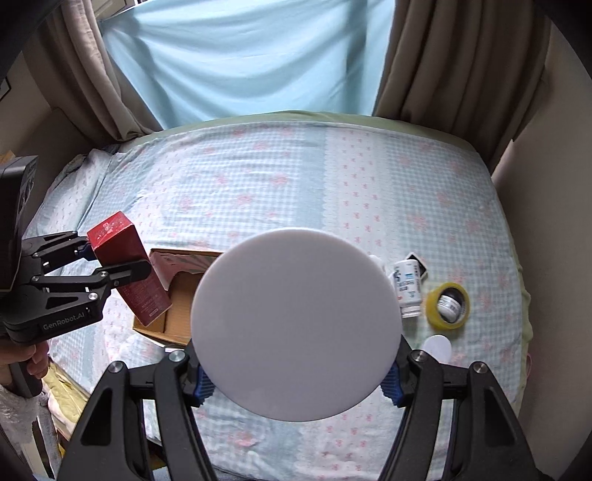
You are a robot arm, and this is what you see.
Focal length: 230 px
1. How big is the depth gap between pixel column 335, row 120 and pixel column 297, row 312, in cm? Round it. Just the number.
58
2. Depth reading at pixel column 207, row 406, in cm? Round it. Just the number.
36
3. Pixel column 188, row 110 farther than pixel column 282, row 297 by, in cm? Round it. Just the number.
83
